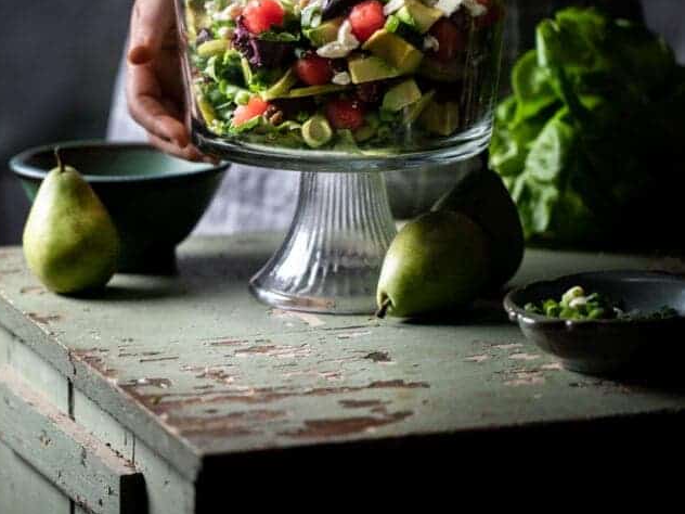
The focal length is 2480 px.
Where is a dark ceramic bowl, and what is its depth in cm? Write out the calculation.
Position in the image: (134, 192)
Opposite edges: (24, 151), (196, 221)
Size in the image = √((196 − 24)² + (221 − 151)²) = 186 px
True size ≈ 12.4 cm
Depth = focal length × true size ÷ size in the image = 2480 × 12.4 ÷ 186 = 165.3 cm
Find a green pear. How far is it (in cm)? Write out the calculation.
Position in the image: (69, 234)
Opposite edges: (56, 153), (79, 292)
Size in the image = √((79 − 56)² + (292 − 153)²) = 141 px
True size ≈ 8.9 cm
Depth = focal length × true size ÷ size in the image = 2480 × 8.9 ÷ 141 = 156.5 cm
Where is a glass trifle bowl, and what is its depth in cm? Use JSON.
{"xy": [340, 69], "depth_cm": 146.1}
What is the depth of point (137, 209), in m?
1.623
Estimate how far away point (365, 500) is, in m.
1.327
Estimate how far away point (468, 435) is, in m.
1.329
